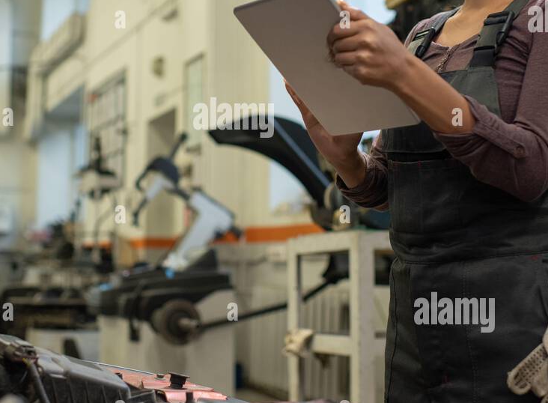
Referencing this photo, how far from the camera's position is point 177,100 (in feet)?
23.5

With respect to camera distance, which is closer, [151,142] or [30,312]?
[30,312]

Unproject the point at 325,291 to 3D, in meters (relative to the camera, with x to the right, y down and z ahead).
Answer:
(0.32, 0.57, 5.20)

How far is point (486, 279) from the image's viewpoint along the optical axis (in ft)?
3.48

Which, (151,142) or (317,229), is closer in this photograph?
(317,229)

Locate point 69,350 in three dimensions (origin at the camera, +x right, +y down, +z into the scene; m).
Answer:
(-1.09, 0.79, 4.29)

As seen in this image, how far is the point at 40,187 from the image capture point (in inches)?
511

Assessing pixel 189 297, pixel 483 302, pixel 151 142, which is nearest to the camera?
pixel 483 302

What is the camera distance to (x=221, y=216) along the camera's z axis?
193 inches

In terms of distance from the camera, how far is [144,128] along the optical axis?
26.6 feet

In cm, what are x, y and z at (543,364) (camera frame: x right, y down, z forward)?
(33, 20, 101)

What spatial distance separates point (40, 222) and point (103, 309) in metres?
8.69

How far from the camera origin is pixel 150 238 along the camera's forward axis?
788 cm

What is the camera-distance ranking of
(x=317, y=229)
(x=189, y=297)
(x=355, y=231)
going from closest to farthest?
(x=355, y=231) → (x=189, y=297) → (x=317, y=229)

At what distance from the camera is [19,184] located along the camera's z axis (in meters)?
13.5

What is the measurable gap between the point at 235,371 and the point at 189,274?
180cm

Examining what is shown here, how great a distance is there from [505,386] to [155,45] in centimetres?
721

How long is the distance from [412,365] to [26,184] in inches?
518

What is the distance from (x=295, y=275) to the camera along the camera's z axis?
12.2 ft

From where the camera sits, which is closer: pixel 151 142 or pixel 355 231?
pixel 355 231

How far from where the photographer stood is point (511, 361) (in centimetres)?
103

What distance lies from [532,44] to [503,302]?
0.35 metres

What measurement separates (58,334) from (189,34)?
2822mm
